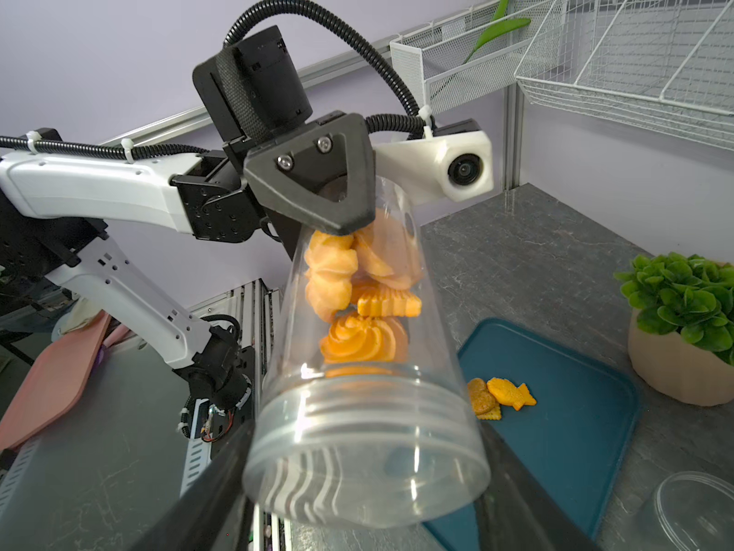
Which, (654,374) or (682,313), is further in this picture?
(654,374)

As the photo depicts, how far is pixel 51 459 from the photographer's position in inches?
22.44

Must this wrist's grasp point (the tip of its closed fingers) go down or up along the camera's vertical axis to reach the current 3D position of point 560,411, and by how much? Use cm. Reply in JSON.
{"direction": "down", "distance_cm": 12.1}

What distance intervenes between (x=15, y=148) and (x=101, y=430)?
0.532 meters

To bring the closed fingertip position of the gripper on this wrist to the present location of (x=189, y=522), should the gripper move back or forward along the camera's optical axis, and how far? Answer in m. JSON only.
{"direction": "back", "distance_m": 0.034}

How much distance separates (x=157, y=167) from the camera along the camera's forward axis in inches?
9.70

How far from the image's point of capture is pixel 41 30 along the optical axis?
445mm

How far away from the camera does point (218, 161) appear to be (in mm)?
244

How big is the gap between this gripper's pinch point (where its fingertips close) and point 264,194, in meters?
0.102

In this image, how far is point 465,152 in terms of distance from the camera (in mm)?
178

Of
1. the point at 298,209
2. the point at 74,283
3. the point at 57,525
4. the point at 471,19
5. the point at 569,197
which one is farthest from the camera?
the point at 569,197

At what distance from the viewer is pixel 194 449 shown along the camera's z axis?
0.516m

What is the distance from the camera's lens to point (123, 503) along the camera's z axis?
1.584ft

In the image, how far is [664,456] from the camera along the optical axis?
368 millimetres

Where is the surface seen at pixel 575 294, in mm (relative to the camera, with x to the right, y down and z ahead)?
(362, 30, 546)

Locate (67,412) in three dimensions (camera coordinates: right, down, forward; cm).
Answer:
(-63.4, 26.9, 64.3)

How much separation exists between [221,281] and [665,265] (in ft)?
2.714

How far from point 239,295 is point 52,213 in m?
0.519

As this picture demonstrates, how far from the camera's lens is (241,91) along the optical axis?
0.181 meters

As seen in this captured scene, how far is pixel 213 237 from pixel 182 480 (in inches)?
17.34

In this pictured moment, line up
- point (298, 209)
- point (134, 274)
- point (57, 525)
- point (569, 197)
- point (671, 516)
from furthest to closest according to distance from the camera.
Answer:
1. point (569, 197)
2. point (57, 525)
3. point (134, 274)
4. point (671, 516)
5. point (298, 209)

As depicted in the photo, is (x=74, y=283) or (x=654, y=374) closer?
(x=74, y=283)

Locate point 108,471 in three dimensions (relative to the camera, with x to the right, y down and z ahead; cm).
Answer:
(-44.5, 31.4, 52.7)

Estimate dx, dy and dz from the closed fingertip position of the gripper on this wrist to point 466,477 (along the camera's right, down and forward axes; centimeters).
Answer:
(2.6, -0.2, -1.8)

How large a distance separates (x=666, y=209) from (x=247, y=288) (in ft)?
2.827

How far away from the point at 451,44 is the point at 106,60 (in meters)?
0.606
